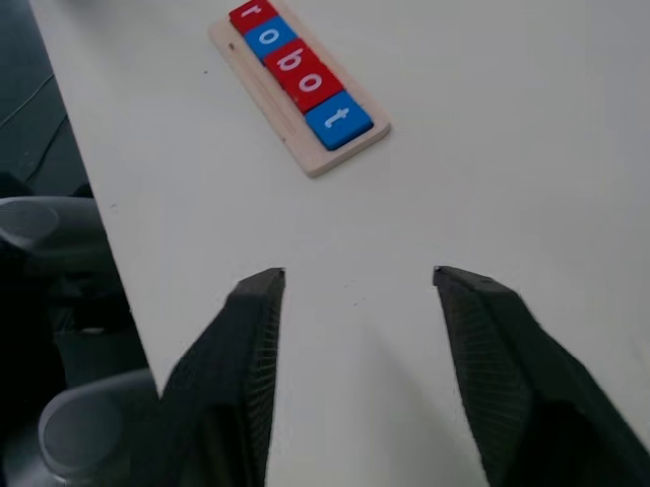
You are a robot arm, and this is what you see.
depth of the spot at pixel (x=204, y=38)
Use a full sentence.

The spot at pixel (x=204, y=38) has a depth from the camera of 29.5 cm.

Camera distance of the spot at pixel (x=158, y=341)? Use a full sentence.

From the viewpoint of this photo, the spot at pixel (x=158, y=341) is 21.0 cm away.

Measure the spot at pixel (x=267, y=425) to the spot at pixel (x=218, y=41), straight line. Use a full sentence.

The segment joining the spot at pixel (x=267, y=425) and the spot at pixel (x=218, y=41) has a length of 27.3 cm.

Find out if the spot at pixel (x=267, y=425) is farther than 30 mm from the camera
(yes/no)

yes

